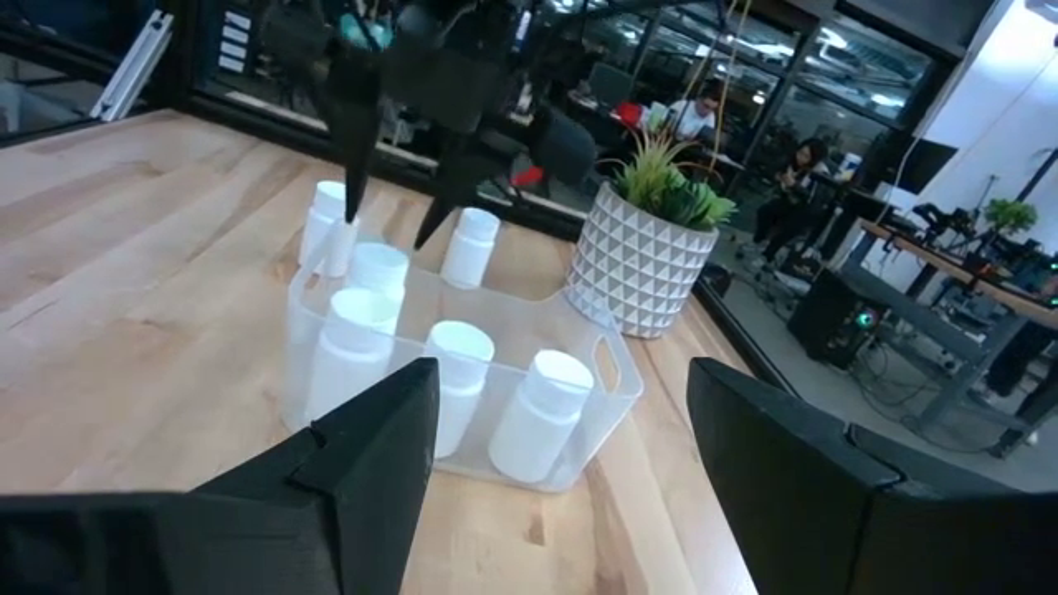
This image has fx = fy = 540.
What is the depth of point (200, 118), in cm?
67.3
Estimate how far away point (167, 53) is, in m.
0.630
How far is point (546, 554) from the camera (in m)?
0.281
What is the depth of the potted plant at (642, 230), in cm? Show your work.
Physical span: about 12.5 cm
Edges: (593, 204), (704, 263)
Span in pixels = sqrt((704 - 593)^2 + (263 - 204)^2) = 126 px
Distance from the camera = focal length * physical span / span in pixels = 540 * 12.5 / 126 = 53.6 cm
